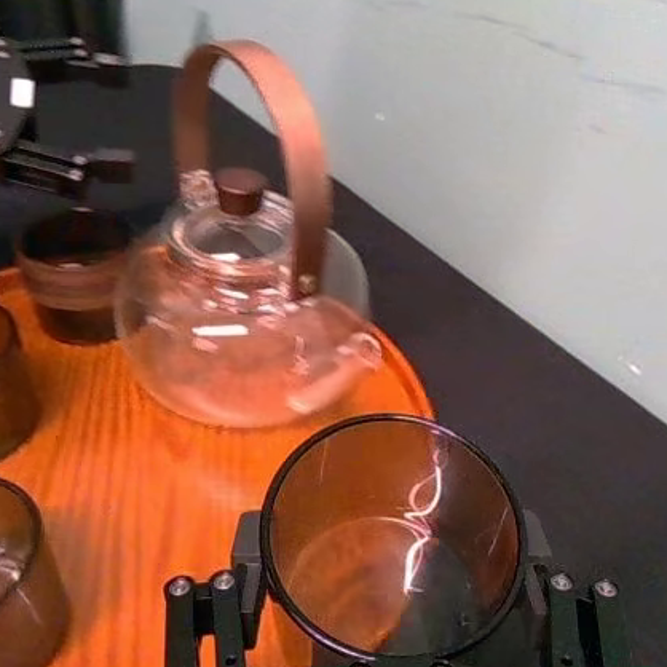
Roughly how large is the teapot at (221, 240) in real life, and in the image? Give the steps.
Real size ≈ 18.1 cm
Endpoints: (175, 95), (279, 423)
Size in the image = √((279 − 175)² + (423 − 95)²) = 344 px
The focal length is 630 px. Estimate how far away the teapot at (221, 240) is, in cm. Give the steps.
Depth = focal length × real size / size in the image = 630 × 18.1 / 344 = 33.1 cm
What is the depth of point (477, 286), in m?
0.492
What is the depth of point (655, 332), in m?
0.390
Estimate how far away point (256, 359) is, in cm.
31.3
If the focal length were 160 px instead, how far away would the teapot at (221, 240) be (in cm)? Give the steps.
Depth = focal length × real size / size in the image = 160 × 18.1 / 344 = 8.4 cm
